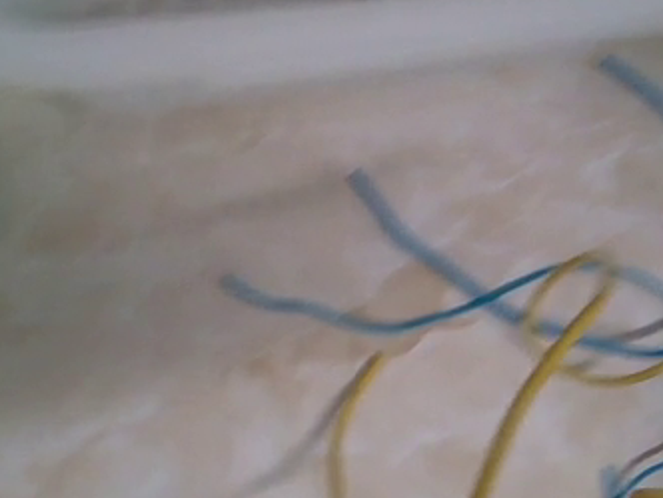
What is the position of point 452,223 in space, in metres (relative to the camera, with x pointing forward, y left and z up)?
(0.276, -0.042, 0.009)

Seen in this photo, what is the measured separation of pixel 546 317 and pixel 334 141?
95 mm

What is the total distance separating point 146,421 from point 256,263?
0.198 feet

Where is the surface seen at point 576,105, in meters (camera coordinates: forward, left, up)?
(0.301, -0.092, 0.055)

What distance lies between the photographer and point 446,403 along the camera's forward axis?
0.258 meters

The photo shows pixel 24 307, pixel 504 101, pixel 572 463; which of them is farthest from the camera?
pixel 504 101

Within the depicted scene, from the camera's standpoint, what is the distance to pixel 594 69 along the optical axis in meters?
0.308

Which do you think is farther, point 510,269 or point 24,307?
point 510,269

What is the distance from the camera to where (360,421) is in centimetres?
25.0

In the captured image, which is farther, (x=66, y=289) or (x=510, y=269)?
(x=510, y=269)

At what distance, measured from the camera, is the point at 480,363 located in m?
0.264

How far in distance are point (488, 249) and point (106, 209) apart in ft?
0.426

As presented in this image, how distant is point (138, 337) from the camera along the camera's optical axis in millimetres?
241

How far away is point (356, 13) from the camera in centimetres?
16.7

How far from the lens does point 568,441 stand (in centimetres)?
26.3

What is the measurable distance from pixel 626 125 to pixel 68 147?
0.673ft

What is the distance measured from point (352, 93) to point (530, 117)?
0.068 m

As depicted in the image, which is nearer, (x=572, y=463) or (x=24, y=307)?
(x=24, y=307)

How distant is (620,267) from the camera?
0.286 m

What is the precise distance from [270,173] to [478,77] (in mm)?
89

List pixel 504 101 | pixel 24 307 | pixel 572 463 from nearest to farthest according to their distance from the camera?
pixel 24 307
pixel 572 463
pixel 504 101

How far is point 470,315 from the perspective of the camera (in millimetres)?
268

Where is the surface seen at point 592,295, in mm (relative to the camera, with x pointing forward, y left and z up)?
(280, -91, -16)
